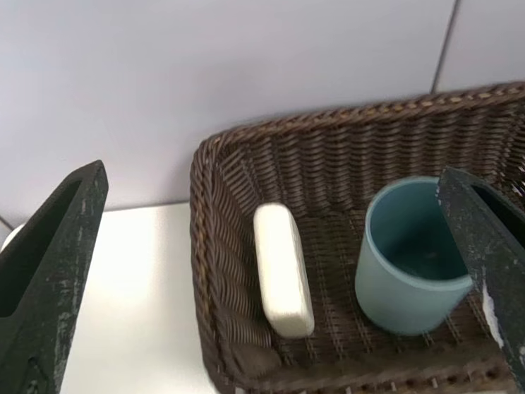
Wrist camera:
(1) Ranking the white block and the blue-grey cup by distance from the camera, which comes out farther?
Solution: the white block
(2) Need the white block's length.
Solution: about 10 cm
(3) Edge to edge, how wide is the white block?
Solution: about 3 cm
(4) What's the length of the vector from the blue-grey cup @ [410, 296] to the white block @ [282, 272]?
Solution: about 8 cm
